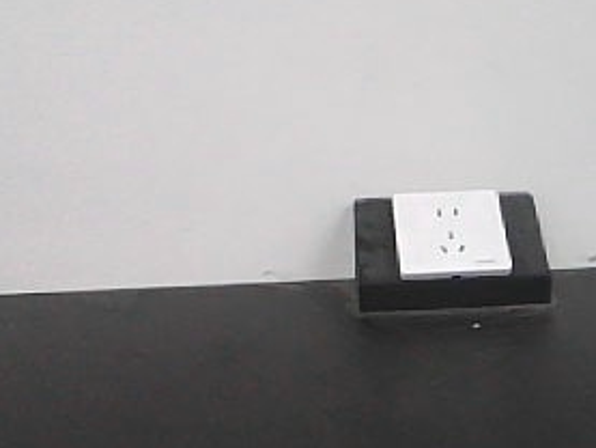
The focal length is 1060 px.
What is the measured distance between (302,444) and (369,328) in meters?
0.19

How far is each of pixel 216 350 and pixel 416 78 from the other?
275 millimetres

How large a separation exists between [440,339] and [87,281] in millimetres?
319

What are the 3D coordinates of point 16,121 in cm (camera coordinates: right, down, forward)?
(-22.2, -8.0, 86.7)

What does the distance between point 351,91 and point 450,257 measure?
0.519 feet

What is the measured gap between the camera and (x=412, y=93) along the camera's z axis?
2.806ft

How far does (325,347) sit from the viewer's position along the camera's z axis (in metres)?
0.74

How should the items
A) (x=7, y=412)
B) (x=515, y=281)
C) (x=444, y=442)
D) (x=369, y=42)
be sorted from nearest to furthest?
(x=444, y=442), (x=7, y=412), (x=515, y=281), (x=369, y=42)

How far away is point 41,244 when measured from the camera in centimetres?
89.3

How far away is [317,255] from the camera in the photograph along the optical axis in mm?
891

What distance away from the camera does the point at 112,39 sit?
84.9 cm

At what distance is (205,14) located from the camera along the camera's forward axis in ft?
2.76

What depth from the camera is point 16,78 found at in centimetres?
85.8

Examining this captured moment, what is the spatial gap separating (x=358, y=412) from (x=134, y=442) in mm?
132

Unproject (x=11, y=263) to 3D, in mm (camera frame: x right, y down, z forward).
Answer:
(-236, 34, 897)

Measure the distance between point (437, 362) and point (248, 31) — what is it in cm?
31.1

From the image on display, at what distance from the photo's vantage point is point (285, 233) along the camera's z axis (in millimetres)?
887

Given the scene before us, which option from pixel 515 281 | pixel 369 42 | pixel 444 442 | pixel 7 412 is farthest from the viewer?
pixel 369 42

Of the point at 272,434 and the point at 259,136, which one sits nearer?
the point at 272,434

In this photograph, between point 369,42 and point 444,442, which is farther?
point 369,42

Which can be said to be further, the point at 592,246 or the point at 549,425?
the point at 592,246

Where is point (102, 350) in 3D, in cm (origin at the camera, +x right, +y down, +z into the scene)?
(-13.9, 9.0, 76.3)

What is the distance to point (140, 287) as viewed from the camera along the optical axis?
0.90 metres
